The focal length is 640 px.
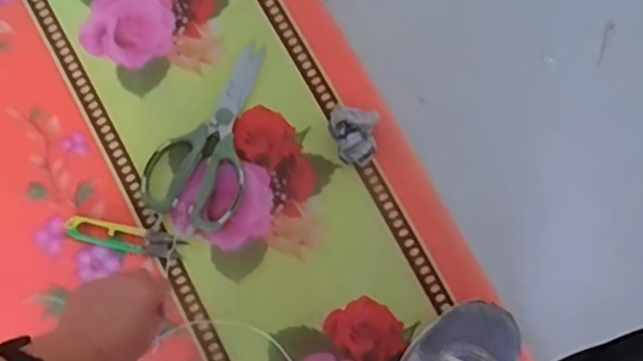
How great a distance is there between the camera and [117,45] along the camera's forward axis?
2.314ft

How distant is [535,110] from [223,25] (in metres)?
0.348

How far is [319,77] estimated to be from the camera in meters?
0.694

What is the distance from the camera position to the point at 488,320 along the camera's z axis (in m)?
0.604

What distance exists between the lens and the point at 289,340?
642mm

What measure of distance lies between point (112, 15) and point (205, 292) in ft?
1.059

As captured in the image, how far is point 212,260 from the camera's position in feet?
2.144

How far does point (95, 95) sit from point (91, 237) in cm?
15.6

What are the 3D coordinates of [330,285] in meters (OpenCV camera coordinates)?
(0.009, 0.107, 0.653)

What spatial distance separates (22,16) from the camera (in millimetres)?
711

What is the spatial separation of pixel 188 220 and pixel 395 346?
245mm

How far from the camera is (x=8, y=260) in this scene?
669 mm

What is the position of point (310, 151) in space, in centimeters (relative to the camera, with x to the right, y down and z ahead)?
(-1.1, -3.1, 67.6)

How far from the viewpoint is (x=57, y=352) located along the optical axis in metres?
0.491

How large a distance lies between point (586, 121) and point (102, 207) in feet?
1.698

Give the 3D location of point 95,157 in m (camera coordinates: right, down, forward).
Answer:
(-0.242, -0.025, 0.687)

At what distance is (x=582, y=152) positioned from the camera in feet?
2.201

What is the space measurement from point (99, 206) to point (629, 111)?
56.9 centimetres
